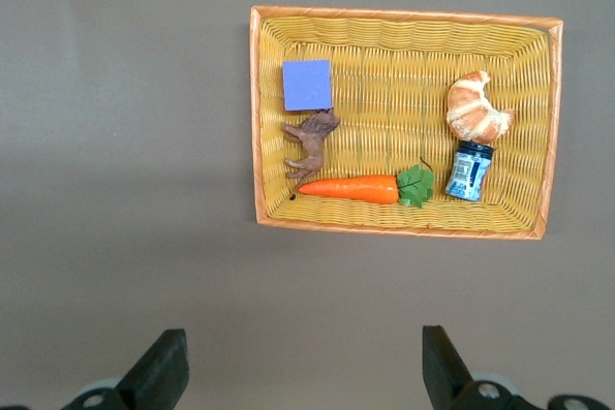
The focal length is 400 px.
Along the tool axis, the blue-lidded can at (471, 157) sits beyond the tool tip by 38.4 centimetres.
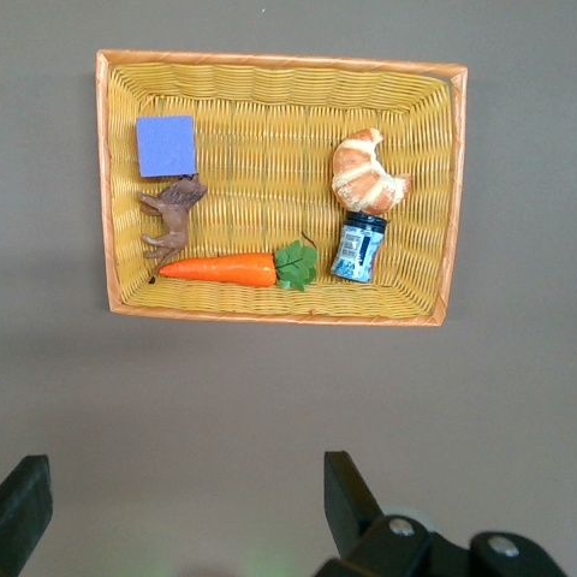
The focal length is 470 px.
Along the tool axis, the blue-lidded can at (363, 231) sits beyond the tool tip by 38.3 centimetres.
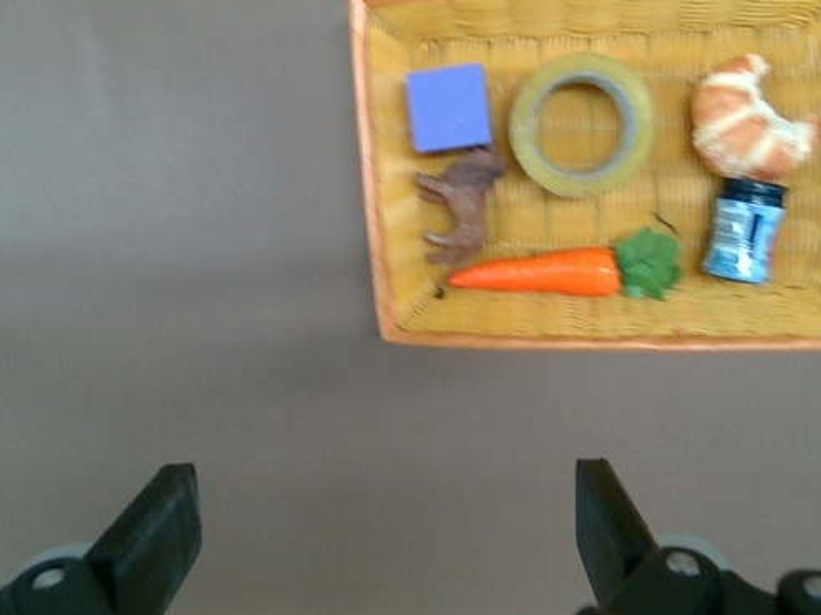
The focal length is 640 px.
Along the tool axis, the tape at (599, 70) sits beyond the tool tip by 34.4 centimetres.
